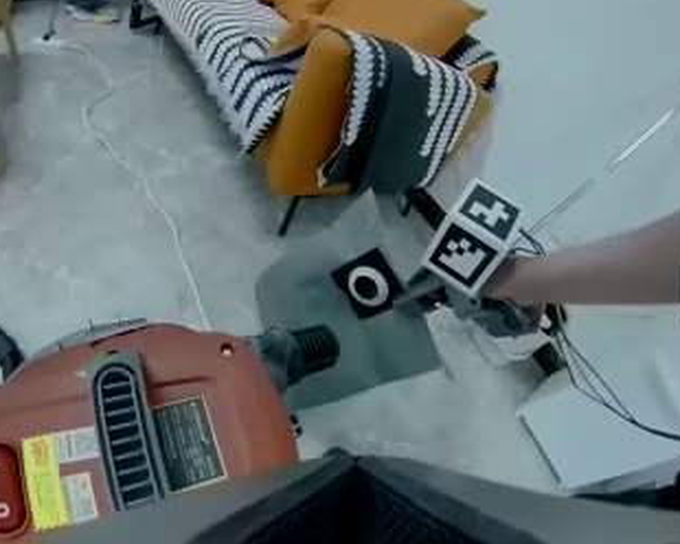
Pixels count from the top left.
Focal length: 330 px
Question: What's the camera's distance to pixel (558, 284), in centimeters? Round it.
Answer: 29 cm

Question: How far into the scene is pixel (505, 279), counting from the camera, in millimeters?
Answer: 317 mm

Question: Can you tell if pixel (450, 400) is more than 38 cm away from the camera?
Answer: Yes

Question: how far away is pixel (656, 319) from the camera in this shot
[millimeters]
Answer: 782 mm

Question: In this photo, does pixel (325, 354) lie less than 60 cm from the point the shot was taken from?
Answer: Yes

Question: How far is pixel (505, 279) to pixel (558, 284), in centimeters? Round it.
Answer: 5 cm

